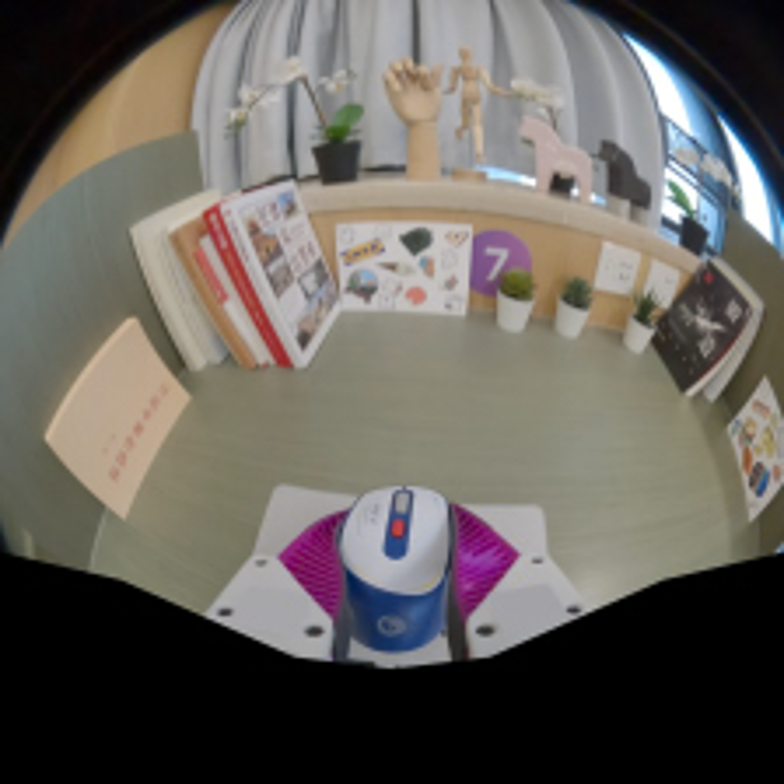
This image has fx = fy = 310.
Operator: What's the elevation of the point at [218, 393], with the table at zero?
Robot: ~0.0cm
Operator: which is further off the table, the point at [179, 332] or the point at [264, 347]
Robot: the point at [179, 332]
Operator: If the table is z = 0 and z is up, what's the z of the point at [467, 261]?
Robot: ~9.0cm
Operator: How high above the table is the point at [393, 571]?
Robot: ~13.8cm
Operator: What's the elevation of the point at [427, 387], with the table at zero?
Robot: ~0.0cm
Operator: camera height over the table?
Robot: ~26.1cm
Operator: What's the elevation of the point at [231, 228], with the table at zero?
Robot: ~20.6cm
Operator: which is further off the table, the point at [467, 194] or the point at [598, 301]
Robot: the point at [467, 194]
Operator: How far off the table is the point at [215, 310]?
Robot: ~10.1cm
